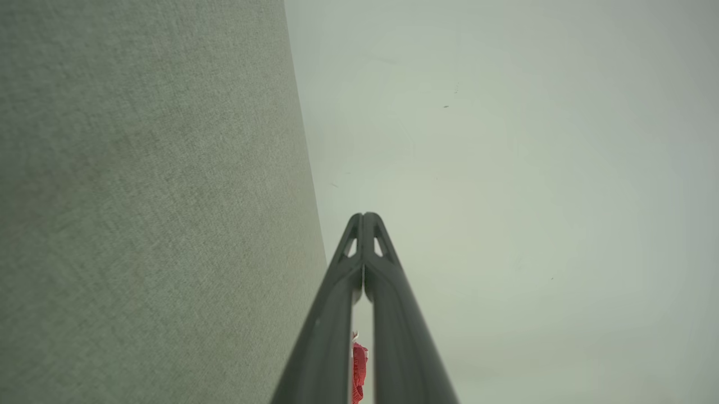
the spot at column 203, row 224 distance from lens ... 20.3 cm.
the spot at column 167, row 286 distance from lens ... 17.0 cm.
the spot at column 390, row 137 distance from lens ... 57.5 cm.
